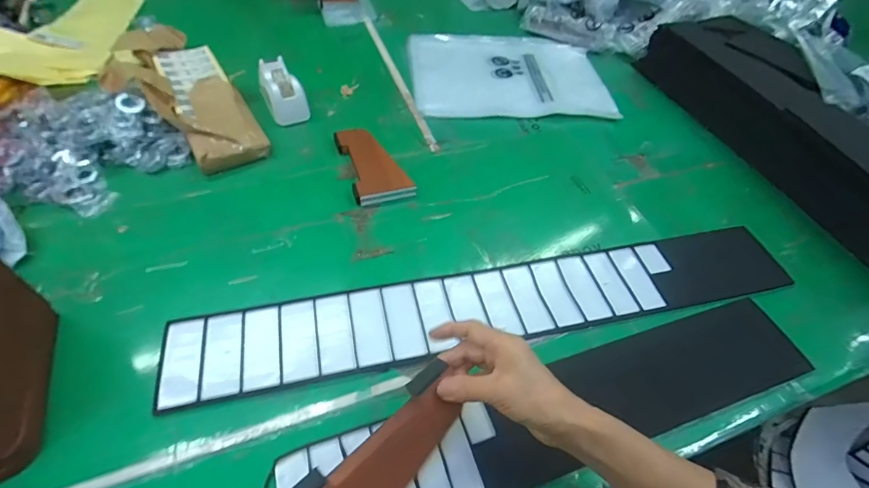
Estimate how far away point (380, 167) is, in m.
0.595
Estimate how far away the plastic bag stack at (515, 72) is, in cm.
80.3
